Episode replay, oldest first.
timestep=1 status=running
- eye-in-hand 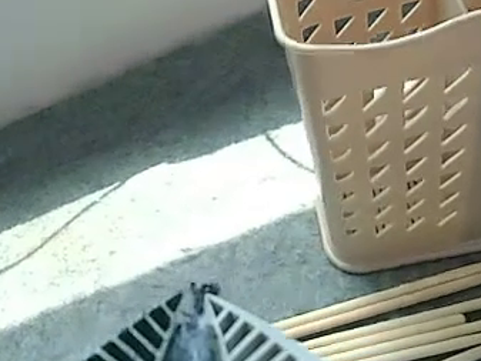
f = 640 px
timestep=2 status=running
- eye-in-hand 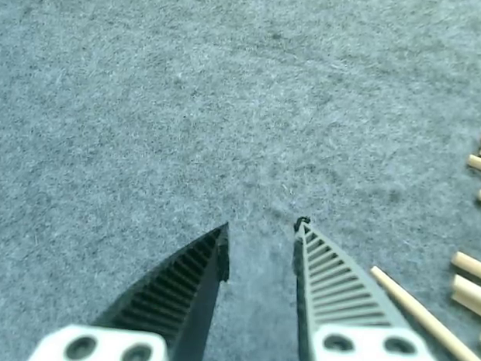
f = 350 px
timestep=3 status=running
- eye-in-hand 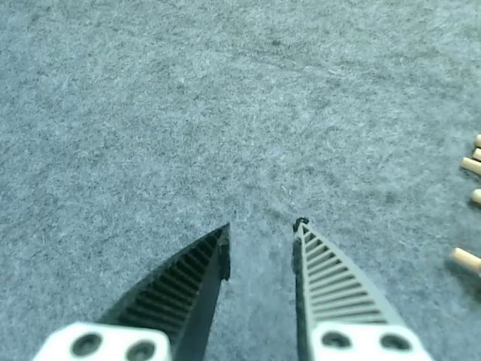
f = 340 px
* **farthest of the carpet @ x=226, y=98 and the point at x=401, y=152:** the carpet @ x=226, y=98
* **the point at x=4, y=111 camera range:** 238 mm
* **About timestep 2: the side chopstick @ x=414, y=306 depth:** 136 mm
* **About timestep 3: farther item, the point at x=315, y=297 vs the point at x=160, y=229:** the point at x=160, y=229
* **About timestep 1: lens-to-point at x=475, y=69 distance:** 248 mm
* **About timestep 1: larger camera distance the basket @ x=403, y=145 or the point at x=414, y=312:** the point at x=414, y=312
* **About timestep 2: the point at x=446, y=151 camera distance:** 157 mm
